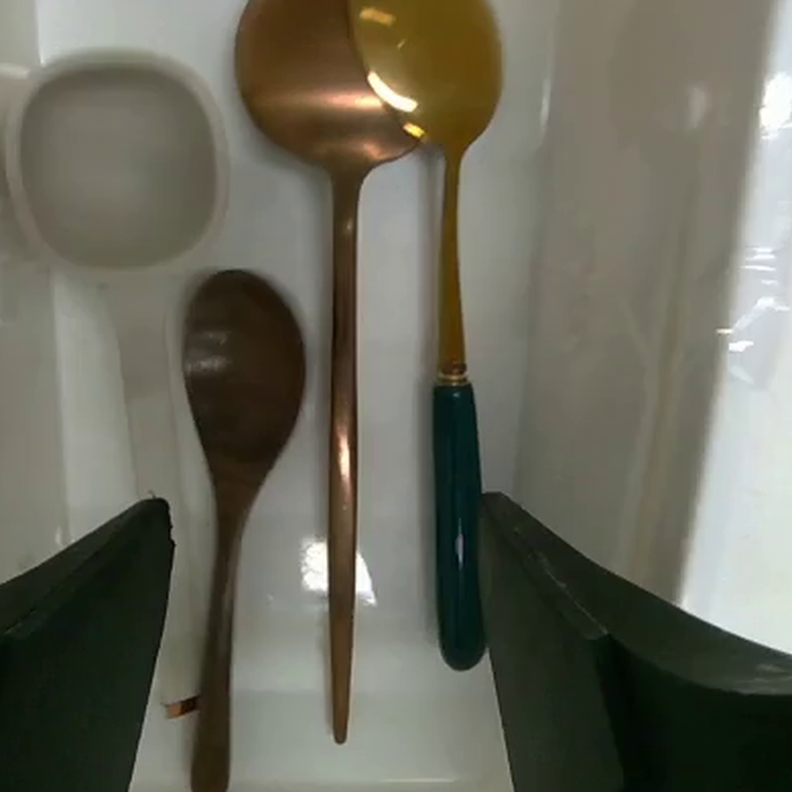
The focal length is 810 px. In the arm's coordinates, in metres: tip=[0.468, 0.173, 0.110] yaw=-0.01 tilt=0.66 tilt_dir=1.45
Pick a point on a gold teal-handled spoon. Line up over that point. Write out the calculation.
Gold teal-handled spoon: pixel (425, 19)
Where the gripper would land: (312, 431)
Offset right in the picture: about 0.026 m
Offset up in the picture: about 0.095 m
Picture right, in the arm's axes = (cos(yaw), sin(yaw)) = (cos(-0.01), sin(-0.01)) = (1.000, -0.010)
Picture up, in the arm's axes = (-sin(yaw), cos(yaw)) = (0.010, 1.000)
Move = offset right * picture right + offset up * picture up = 0.026 * (1.000, -0.010) + 0.095 * (0.010, 1.000) = (0.027, 0.095) m
Target = tip + move = (0.468, 0.173) + (0.027, 0.095) = (0.495, 0.268) m
Length of the move = sqrt(0.027^2 + 0.095^2) = 0.099 m
Lined up before moving (within 0.02 m)? 0.099 >= 0.02, so no
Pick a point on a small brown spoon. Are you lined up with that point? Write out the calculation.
Small brown spoon: pixel (242, 354)
Where the gripper would land: (312, 431)
Offset right in the picture: about -0.016 m
Offset up in the picture: about 0.024 m
Picture right, in the arm's axes = (cos(yaw), sin(yaw)) = (cos(-0.01), sin(-0.01)) = (1.000, -0.010)
Picture up, in the arm's axes = (-sin(yaw), cos(yaw)) = (0.010, 1.000)
Move = offset right * picture right + offset up * picture up = -0.016 * (1.000, -0.010) + 0.024 * (0.010, 1.000) = (-0.016, 0.024) m
Target = tip + move = (0.468, 0.173) + (-0.016, 0.024) = (0.452, 0.197) m
Length of the move = sqrt((-0.016)^2 + 0.024^2) = 0.029 m
Lined up (within 0.02 m)? 0.029 >= 0.02, so no
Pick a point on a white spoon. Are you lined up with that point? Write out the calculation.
White spoon: pixel (114, 151)
Where the gripper would land: (312, 431)
Offset right in the picture: about -0.041 m
Offset up in the picture: about 0.069 m
Picture right, in the arm's axes = (cos(yaw), sin(yaw)) = (cos(-0.01), sin(-0.01)) = (1.000, -0.010)
Picture up, in the arm's axes = (-sin(yaw), cos(yaw)) = (0.010, 1.000)
Move = offset right * picture right + offset up * picture up = -0.041 * (1.000, -0.010) + 0.069 * (0.010, 1.000) = (-0.040, 0.069) m
Target = tip + move = (0.468, 0.173) + (-0.040, 0.069) = (0.428, 0.242) m
Length of the move = sqrt((-0.040)^2 + 0.069^2) = 0.080 m
Lined up (within 0.02 m)? 0.080 >= 0.02, so no
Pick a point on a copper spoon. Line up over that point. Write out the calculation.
Copper spoon: pixel (317, 59)
Where the gripper would land: (312, 431)
Offset right in the picture: about 0.003 m
Offset up in the picture: about 0.088 m
Picture right, in the arm's axes = (cos(yaw), sin(yaw)) = (cos(-0.01), sin(-0.01)) = (1.000, -0.010)
Picture up, in the arm's axes = (-sin(yaw), cos(yaw)) = (0.010, 1.000)
Move = offset right * picture right + offset up * picture up = 0.003 * (1.000, -0.010) + 0.088 * (0.010, 1.000) = (0.004, 0.088) m
Target = tip + move = (0.468, 0.173) + (0.004, 0.088) = (0.472, 0.261) m
Length of the move = sqrt(0.004^2 + 0.088^2) = 0.088 m
Lined up before moving (within 0.02 m)? 0.088 >= 0.02, so no
